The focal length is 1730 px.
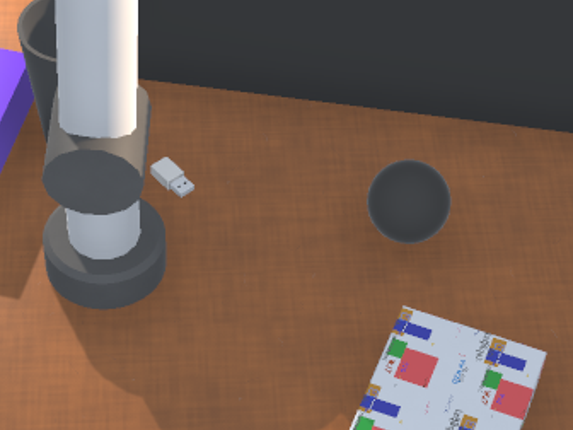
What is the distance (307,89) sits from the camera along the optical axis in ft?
4.100

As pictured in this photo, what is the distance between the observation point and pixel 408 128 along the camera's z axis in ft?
4.080

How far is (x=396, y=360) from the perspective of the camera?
3.558 ft

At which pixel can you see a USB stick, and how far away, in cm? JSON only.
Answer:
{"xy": [171, 176], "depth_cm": 119.2}

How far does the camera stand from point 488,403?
3.498 feet

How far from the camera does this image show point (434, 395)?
1.069 metres

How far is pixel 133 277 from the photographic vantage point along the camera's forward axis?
1108mm
